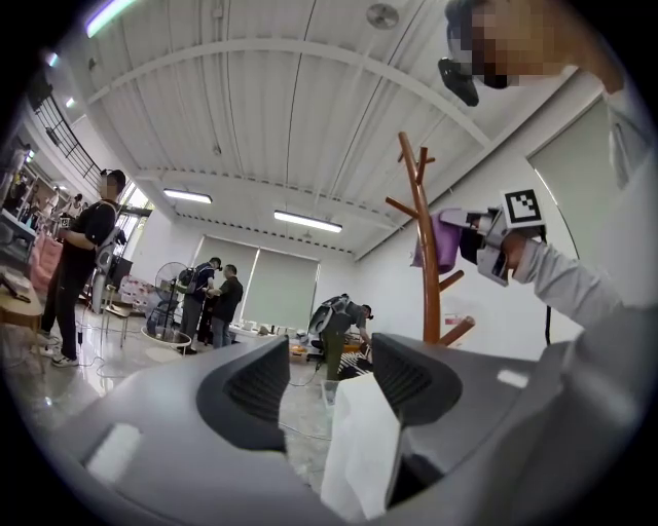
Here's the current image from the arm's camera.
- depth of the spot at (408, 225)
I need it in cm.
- 254 cm.
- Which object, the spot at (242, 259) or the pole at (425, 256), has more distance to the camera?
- The spot at (242, 259).
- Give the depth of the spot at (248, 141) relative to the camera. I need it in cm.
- 154 cm.
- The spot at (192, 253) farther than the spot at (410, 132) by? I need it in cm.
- 200 cm.
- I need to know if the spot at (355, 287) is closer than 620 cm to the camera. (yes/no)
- Yes.
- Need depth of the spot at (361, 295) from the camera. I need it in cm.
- 370 cm.
